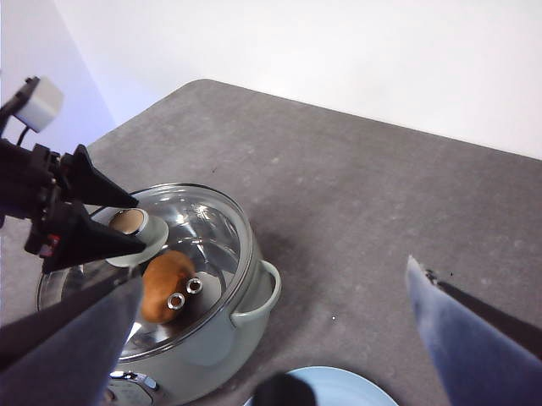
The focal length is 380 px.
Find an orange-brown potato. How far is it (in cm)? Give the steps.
Location: (168, 272)
Opposite edges: (153, 321), (176, 251)
Span in pixels = √((176 - 153)² + (321 - 251)²) = 74 px
Real span ≈ 8.7 cm
Distance = focal length × real span / span in pixels = 380 × 8.7 / 74 = 44.7 cm
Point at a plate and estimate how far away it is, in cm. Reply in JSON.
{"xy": [337, 386], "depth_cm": 41.7}
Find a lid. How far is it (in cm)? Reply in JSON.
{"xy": [207, 224], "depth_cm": 50.5}
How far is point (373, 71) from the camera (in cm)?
72.2
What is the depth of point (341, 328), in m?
0.479
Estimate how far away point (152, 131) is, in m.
0.882
